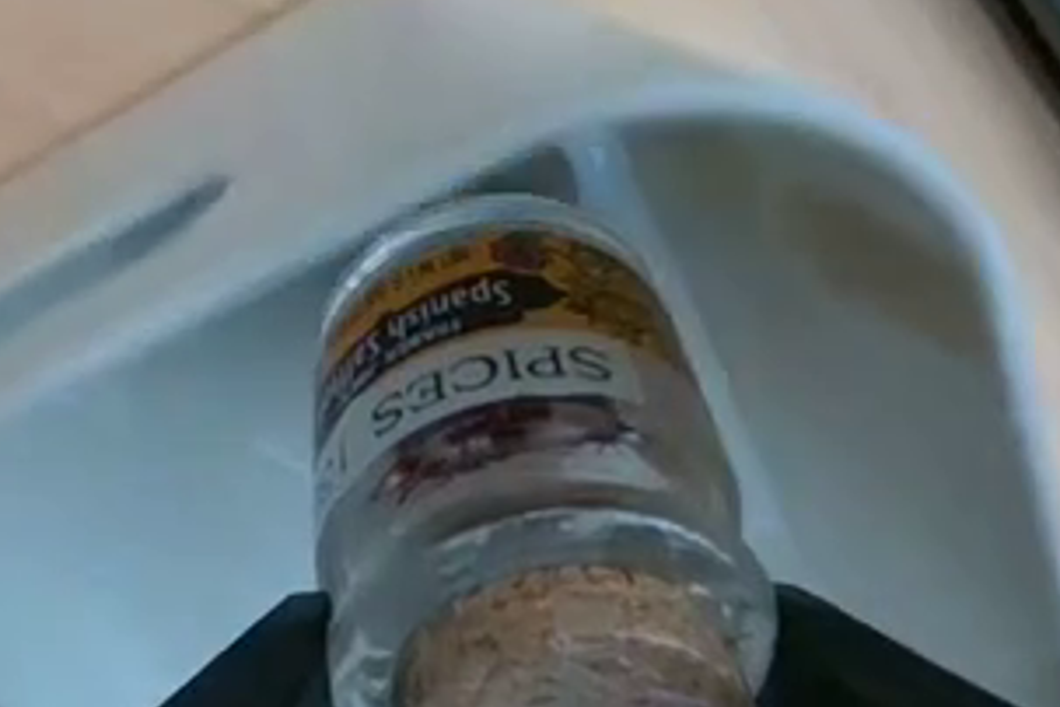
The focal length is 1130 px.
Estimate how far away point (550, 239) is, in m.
0.11
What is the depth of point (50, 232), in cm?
12.6
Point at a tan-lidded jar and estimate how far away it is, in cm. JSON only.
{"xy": [533, 561], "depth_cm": 8.7}
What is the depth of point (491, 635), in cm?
8.6
